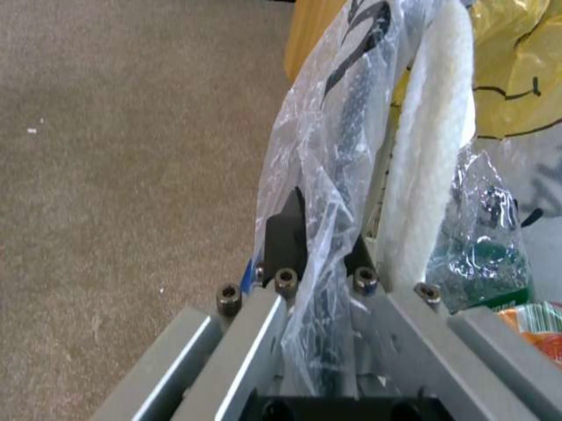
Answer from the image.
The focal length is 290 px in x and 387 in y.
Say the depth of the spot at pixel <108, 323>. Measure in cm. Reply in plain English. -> In camera coordinates, the spot at pixel <108, 323> has a depth of 34.7 centimeters.
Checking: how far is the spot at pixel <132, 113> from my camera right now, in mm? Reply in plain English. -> In camera coordinates, the spot at pixel <132, 113> has a depth of 503 millimeters.
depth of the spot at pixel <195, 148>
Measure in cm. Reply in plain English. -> The spot at pixel <195, 148> appears at a camera distance of 50.6 centimeters.
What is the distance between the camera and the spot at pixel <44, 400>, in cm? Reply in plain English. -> From the viewpoint of this photo, the spot at pixel <44, 400> is 30.0 centimeters away.
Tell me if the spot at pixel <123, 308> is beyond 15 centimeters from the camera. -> yes
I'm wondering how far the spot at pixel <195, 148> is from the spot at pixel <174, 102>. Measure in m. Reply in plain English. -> In the real scene, the spot at pixel <174, 102> and the spot at pixel <195, 148> are separated by 0.096 meters, point to point.
